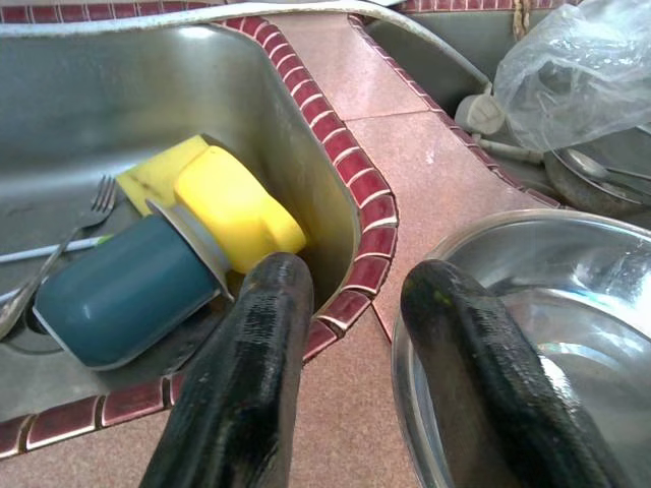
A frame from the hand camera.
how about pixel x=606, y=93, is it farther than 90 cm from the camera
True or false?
false
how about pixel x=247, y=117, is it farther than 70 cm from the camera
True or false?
false
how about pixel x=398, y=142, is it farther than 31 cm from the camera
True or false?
false
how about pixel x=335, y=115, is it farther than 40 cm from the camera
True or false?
false
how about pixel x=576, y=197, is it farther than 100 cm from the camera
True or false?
false
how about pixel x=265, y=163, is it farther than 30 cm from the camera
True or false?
true
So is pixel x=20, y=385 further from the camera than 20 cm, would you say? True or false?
true
